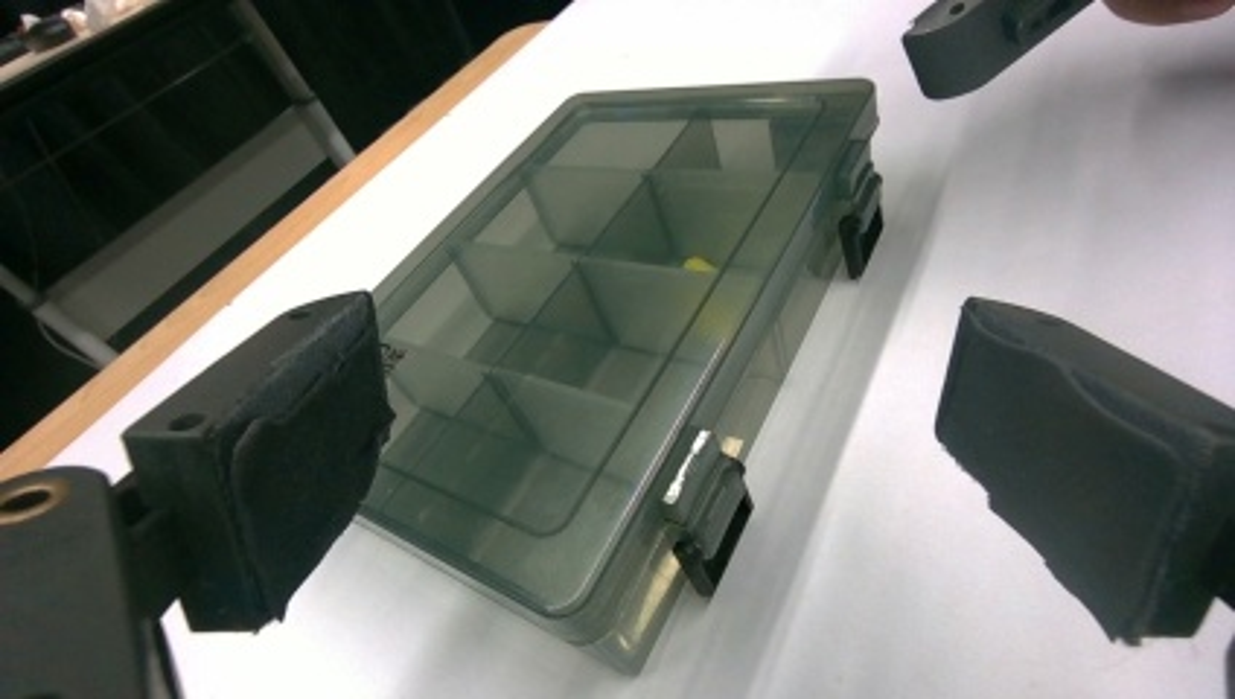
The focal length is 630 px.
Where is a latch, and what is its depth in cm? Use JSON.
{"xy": [706, 502], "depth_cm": 14.2}
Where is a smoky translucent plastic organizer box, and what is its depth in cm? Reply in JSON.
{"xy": [598, 307], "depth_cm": 21.1}
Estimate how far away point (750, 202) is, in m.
0.210
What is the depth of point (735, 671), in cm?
14.5
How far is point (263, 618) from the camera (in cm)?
6.9
